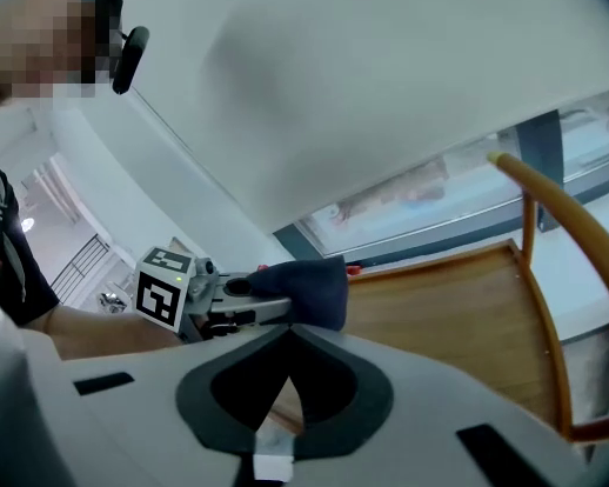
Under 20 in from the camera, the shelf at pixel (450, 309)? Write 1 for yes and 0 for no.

1

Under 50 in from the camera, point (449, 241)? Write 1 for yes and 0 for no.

1

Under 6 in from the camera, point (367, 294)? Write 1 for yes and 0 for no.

0

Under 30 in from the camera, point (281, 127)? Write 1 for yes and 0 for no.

1

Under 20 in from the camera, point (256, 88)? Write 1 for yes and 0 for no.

1

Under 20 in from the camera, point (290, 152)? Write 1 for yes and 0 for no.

1

